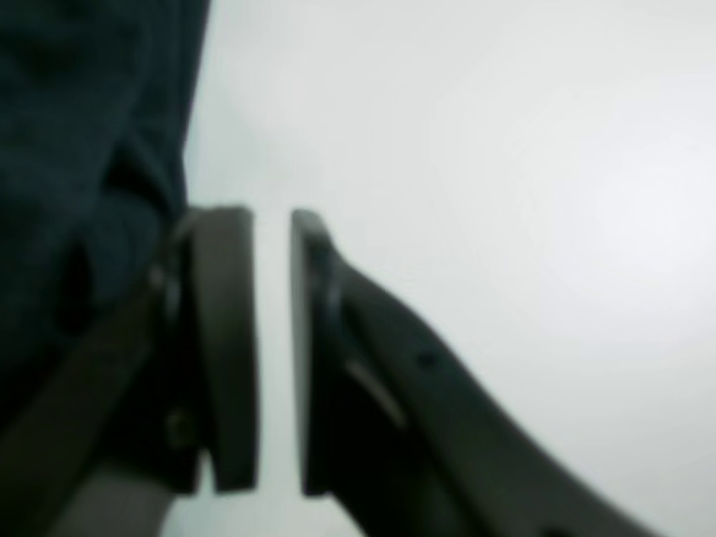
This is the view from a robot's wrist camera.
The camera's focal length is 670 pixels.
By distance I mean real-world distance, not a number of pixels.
Q: How far off is the spot at x=231, y=515 from the spot at x=499, y=358?
A: approx. 8.7 cm
Q: How far off is the spot at x=52, y=117 from the spot at x=113, y=416?
A: approx. 10.4 cm
Q: How far off is the spot at x=12, y=242 from the spot at x=662, y=152?
A: approx. 18.3 cm
